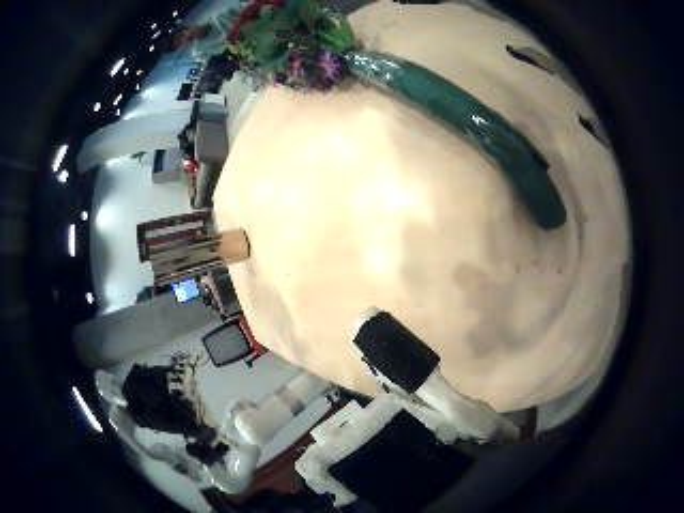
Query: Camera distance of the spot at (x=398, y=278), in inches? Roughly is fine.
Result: 8 in
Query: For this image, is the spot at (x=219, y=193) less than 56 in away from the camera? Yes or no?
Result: yes
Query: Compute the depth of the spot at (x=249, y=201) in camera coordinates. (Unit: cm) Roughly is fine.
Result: 41 cm
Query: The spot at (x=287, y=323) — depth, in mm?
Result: 421 mm
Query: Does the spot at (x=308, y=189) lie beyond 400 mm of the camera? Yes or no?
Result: no
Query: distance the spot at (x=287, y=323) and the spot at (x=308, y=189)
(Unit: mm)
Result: 359 mm
